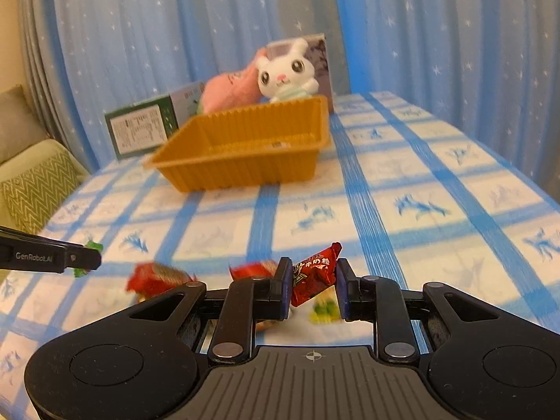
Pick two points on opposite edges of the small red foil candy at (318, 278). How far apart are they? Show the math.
Physical size ≈ 1.7 cm
Endpoints: (307, 259), (325, 289)
Size in the image = √((325 − 307)² + (289 − 259)²) = 35 px
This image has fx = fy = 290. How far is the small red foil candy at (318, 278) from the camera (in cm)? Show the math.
Depth = focal length × physical size / size in the image = 290 × 1.7 / 35 = 14.1 cm
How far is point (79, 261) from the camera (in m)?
0.168
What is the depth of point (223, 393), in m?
0.043
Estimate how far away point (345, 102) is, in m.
0.752
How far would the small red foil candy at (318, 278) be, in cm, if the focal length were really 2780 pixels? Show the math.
Depth = focal length × physical size / size in the image = 2780 × 1.7 / 35 = 135.0 cm
